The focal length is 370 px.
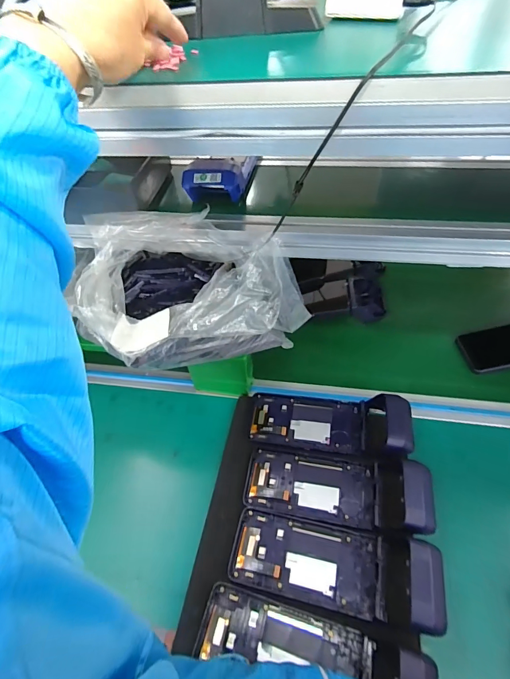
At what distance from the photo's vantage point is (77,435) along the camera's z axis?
0.756 feet

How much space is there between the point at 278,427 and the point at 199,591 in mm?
217

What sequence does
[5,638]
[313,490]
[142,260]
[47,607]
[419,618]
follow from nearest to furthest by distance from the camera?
[5,638]
[47,607]
[419,618]
[313,490]
[142,260]

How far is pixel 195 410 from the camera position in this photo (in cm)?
58.3

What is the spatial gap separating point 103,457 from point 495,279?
0.784 m

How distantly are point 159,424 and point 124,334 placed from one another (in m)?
0.199

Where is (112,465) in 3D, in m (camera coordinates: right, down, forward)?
(-0.222, 0.197, 0.570)

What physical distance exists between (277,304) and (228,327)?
0.080 meters

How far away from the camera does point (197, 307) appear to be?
44.5 cm

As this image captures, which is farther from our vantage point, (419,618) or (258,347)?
(258,347)

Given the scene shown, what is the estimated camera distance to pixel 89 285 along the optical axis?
0.478 meters

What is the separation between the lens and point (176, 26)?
0.308 meters

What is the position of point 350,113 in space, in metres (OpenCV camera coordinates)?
(0.077, -0.180, 0.292)

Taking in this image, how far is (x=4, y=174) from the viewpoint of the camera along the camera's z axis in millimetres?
186

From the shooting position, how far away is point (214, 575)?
421 mm

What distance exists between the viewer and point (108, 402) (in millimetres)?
583

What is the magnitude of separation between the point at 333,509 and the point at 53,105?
1.551ft

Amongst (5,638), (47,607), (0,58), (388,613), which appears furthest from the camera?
(388,613)

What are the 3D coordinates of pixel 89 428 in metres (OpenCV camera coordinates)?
(-0.109, 0.058, 0.240)

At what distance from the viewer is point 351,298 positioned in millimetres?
664

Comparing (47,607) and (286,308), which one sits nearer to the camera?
(47,607)

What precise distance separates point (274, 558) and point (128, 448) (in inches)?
11.00

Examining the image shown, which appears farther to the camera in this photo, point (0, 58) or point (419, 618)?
point (419, 618)
